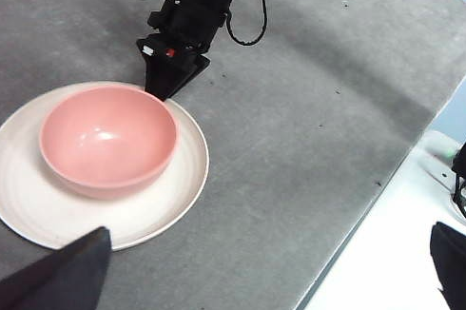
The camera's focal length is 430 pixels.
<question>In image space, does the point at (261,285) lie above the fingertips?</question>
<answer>No.</answer>
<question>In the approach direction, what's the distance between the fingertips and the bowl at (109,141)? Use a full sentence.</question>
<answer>Moving straight along its axis, the tool tip reaches the level of the bowl at (109,141) after 32.9 cm.</answer>
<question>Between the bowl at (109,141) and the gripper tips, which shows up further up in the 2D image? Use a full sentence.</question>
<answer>The bowl at (109,141) is further up in the 2D image.</answer>
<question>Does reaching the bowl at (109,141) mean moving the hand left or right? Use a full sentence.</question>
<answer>With the gripper as reference, the bowl at (109,141) sits to the left.</answer>
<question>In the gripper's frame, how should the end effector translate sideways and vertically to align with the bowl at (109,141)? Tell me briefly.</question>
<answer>Shift 17.6 cm to the left and 10.1 cm down.</answer>
